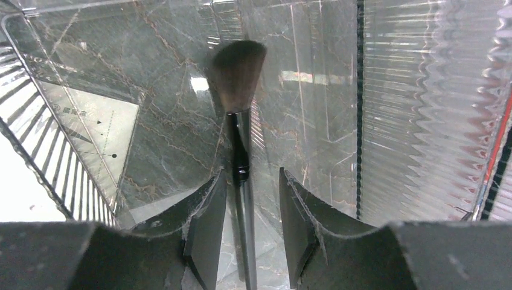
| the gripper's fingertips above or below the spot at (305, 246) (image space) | above |
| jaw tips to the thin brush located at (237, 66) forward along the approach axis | 0.037 m |
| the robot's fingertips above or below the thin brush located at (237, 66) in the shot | below |
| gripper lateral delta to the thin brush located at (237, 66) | 0.007 m to the left |
